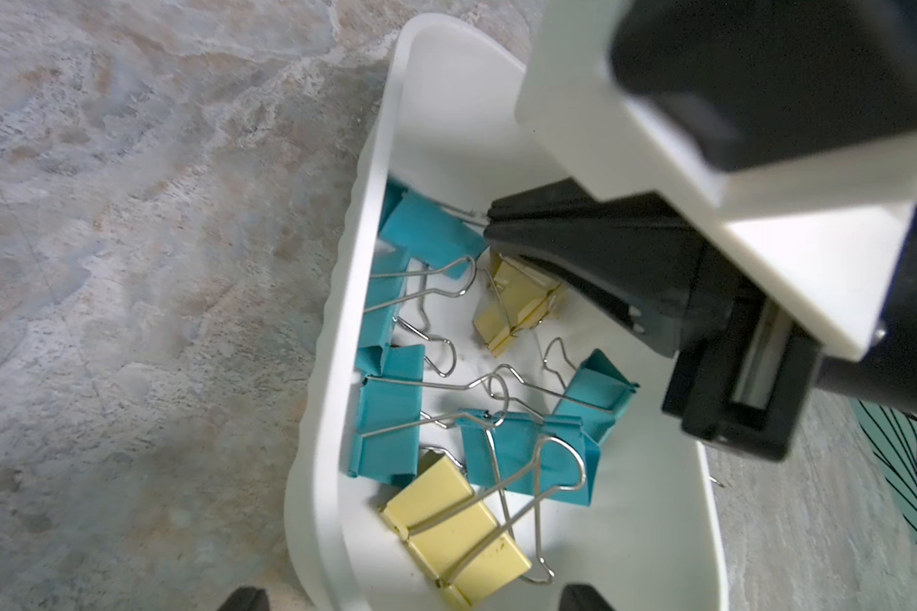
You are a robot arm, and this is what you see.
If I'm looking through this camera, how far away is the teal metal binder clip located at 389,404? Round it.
Around 7 in

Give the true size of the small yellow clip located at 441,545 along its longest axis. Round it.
Around 2 in

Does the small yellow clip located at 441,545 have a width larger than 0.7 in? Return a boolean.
True

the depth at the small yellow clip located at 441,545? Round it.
Around 7 in

